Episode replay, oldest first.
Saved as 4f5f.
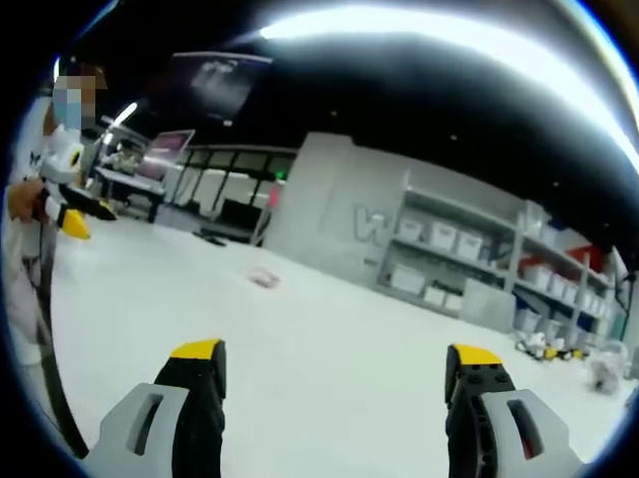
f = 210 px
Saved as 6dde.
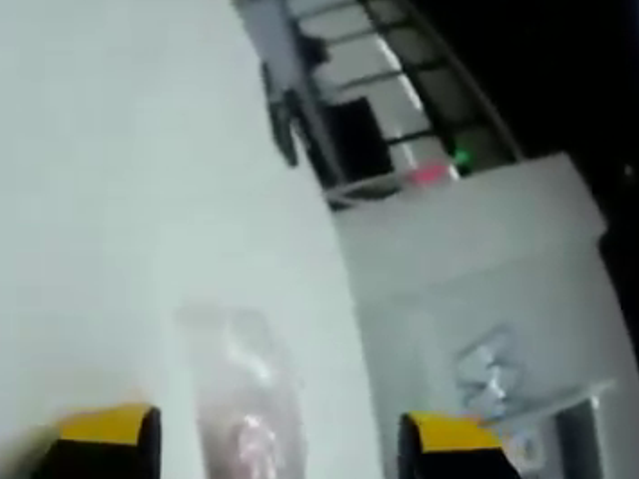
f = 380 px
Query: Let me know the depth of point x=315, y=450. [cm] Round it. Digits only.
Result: 30
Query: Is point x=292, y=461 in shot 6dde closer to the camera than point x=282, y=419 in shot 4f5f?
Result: no
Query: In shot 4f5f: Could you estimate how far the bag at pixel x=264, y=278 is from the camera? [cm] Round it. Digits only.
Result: 50
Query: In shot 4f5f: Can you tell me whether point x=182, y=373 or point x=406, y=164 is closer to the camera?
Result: point x=182, y=373
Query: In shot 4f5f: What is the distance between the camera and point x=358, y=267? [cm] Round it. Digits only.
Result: 282
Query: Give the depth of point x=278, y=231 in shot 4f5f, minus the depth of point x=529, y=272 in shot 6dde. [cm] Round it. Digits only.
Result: 66
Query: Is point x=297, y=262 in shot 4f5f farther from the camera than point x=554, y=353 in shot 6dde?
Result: yes
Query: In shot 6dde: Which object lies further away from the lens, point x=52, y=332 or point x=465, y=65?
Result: point x=465, y=65
